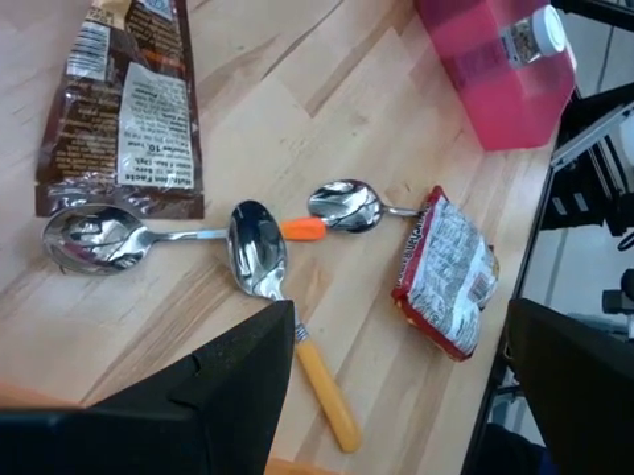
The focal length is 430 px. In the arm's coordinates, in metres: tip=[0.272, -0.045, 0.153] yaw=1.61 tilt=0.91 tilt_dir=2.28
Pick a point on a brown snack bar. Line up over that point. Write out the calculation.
Brown snack bar: at (120, 153)
Spot straight below the gripper: (160, 313)
Error right in the picture ≈ -0.028 m
Error up in the picture ≈ 0.080 m
Picture right, in the arm's axes = (cos(yaw), sin(yaw)) = (cos(1.61), sin(1.61)) = (-0.039, 0.999)
Picture up, in the arm's axes = (-sin(yaw), cos(yaw)) = (-0.999, -0.039)
Move = error right × picture right + error up × picture up = -0.028 × (-0.039, 0.999) + 0.080 × (-0.999, -0.039) = (-0.079, -0.031) m
New position = tip + move = (0.272, -0.045) + (-0.079, -0.031) = (0.193, -0.076) m
Distance to move = √((-0.079)² + (-0.031)²) = 0.085 m
Already lined up (within 0.02 m)? 0.085 ≥ 0.02, so no
